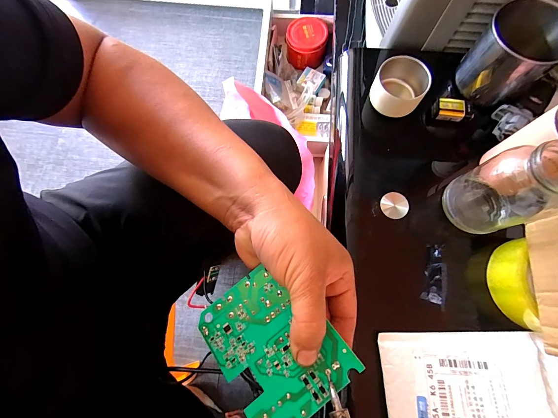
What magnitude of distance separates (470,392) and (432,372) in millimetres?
39

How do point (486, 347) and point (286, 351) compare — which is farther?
point (486, 347)

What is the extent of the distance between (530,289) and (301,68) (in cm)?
65.3

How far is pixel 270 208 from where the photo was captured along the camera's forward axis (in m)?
0.20

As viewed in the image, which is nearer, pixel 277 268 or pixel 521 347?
pixel 277 268

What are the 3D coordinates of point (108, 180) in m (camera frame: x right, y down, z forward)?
(-0.204, -0.034, 0.330)

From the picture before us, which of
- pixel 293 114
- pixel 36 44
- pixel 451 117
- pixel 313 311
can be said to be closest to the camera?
pixel 313 311

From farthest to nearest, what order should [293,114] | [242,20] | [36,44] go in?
[242,20], [293,114], [36,44]

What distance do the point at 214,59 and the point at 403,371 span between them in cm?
96.0

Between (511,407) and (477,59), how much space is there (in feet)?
1.29

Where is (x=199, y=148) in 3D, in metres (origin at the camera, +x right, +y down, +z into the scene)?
(-0.065, -0.050, 0.226)

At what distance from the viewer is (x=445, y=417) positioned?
0.883ft

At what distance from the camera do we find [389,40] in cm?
41.2

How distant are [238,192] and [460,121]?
33.4 cm

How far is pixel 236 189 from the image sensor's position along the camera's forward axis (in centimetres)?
21.1

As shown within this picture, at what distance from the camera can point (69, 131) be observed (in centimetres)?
85.6

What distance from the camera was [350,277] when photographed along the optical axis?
22.2 cm

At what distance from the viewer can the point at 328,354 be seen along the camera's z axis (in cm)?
19.0

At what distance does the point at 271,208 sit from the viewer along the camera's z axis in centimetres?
19.7

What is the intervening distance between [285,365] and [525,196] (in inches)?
10.37

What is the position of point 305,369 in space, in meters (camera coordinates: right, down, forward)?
(0.019, 0.111, 0.191)

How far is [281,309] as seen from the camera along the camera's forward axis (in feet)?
0.68

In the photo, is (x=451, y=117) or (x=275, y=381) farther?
(x=451, y=117)
